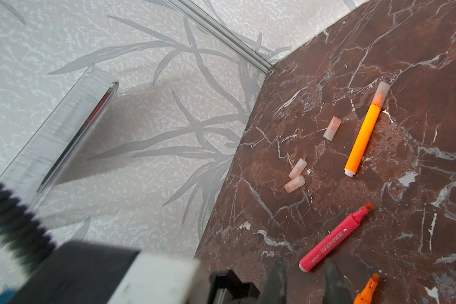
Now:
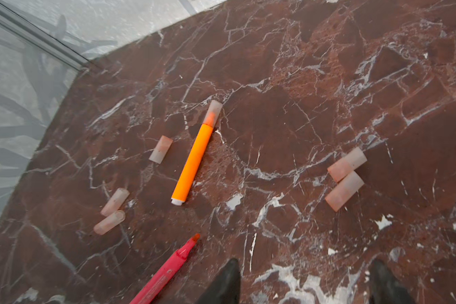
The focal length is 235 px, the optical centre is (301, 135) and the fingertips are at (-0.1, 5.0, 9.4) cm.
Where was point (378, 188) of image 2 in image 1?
out of view
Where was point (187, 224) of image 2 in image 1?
[358, 194]
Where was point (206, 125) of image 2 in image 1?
[375, 105]
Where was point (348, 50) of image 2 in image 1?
out of view
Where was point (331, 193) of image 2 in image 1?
out of view
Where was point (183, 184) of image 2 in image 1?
[354, 159]
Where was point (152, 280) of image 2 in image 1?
[330, 235]
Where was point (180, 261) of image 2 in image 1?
[355, 224]
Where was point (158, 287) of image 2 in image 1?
[336, 242]
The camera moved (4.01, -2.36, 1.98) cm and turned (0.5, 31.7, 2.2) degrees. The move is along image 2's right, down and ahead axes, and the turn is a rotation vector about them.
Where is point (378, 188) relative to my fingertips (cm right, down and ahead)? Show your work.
Match in image 1: out of view, so can't triangulate
Estimated depth: about 21.0 cm
Right of the camera: about 6.9 cm
Down from the camera: about 4.5 cm
Offset = (right, down, depth) - fingertips = (6.9, 4.5, 21.0) - (-0.1, 5.0, 9.4) = (7.0, -0.5, 11.6) cm
Would closing now pinch that exact spot? no
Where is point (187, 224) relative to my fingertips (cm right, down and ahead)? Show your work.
Match in image 1: (358, 194)
Lens distortion: small
Corrected for the turn = (358, 194) rotated by (-0.5, -31.7, -2.2) degrees = (227, 198)
Shift in x = 227 - 187 = 40 px
Pixels from centre = 227 - 301 = -74 px
Depth = (focal length * move right - pixels from centre * move ahead) / shift = (235 * 4.01 - (-74) * 1.98) / 40 = (942.35 - (-146.52)) / 40 = 1088.87 / 40 = 27.2 cm
Right of the camera: about -13.2 cm
Down from the camera: about 9.6 cm
Offset = (right, down, depth) - fingertips = (-13.2, 9.6, 27.2) - (-0.1, 5.0, 9.4) = (-13.1, 4.6, 17.8) cm
Would closing now pinch that exact spot? no
